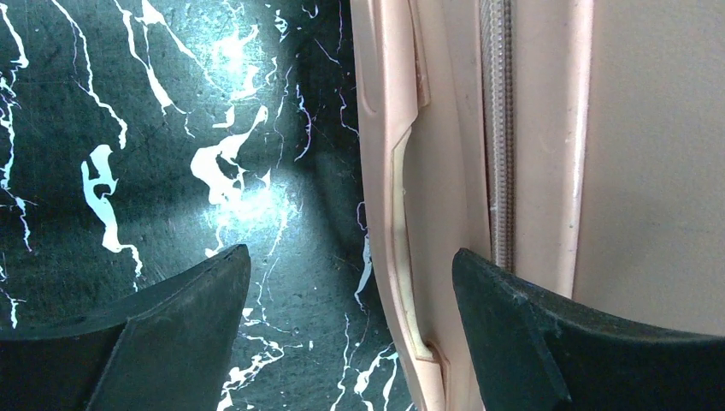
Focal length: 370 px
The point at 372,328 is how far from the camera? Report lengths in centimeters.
27.1 centimeters
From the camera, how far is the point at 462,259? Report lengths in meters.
0.134 meters
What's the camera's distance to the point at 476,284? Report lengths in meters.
0.120 meters
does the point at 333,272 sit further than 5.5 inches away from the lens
Yep
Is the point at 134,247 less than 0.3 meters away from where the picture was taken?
Yep
